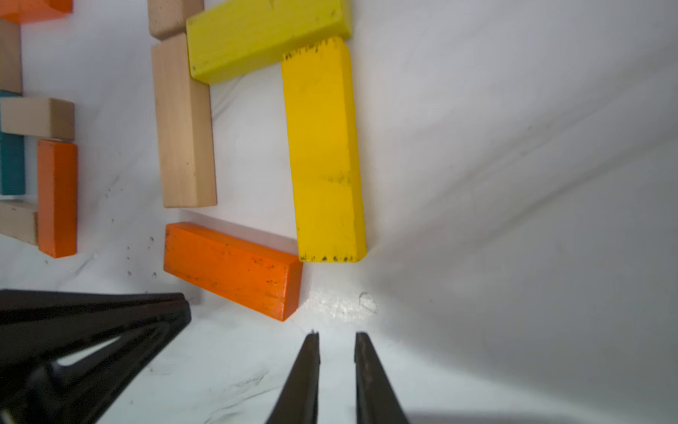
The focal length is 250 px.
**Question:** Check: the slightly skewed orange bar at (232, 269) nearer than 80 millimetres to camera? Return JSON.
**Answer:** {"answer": false}

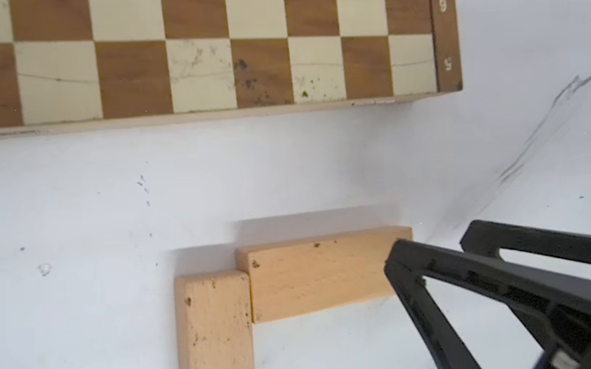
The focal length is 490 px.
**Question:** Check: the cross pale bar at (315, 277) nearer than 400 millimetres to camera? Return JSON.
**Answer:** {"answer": true}

